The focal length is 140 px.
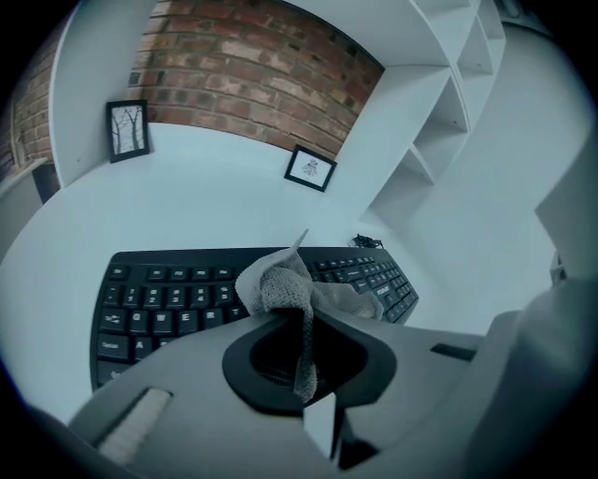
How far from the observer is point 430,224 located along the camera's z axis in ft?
1.41

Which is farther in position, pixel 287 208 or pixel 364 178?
pixel 364 178

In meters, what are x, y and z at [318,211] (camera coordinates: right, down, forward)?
(0.043, -0.065, 0.344)

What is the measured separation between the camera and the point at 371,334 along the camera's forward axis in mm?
60

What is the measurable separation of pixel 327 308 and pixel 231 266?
0.09 meters

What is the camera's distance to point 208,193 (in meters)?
0.22

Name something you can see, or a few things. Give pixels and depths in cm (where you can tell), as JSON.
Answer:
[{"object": "brick wall", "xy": [251, 66]}, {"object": "keyboard", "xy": [177, 300], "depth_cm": 8.1}, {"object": "cloth", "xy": [291, 291], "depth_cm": 9.7}]

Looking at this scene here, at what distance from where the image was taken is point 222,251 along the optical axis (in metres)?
0.13

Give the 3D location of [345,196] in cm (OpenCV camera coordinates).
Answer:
(13.6, -12.7, 41.4)

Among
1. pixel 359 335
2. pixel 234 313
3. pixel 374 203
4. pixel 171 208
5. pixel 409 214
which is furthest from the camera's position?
pixel 374 203

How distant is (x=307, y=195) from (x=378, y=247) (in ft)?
0.77

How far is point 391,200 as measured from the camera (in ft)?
1.71

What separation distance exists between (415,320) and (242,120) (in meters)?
0.69

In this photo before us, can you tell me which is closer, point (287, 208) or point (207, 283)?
point (207, 283)

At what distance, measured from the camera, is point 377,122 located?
304 millimetres

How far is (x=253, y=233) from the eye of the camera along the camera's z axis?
20.1 centimetres

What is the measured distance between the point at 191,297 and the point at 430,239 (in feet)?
2.22

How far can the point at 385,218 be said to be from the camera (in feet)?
1.77
